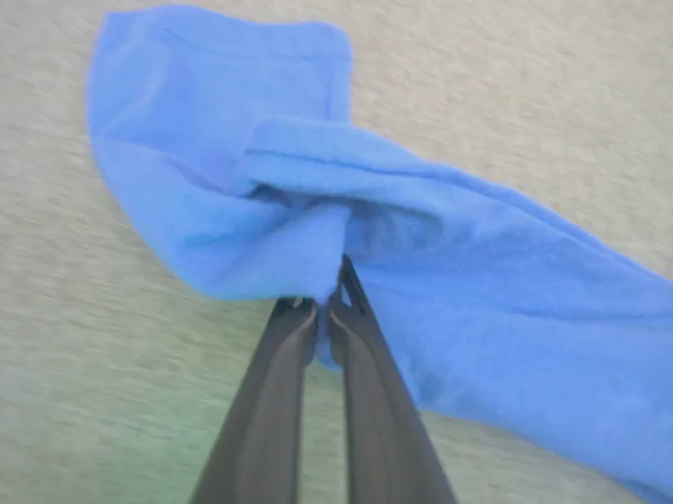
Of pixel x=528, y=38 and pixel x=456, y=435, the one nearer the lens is pixel x=456, y=435.
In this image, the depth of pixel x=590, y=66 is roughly 168mm.
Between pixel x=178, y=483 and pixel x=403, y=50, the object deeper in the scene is pixel x=403, y=50.
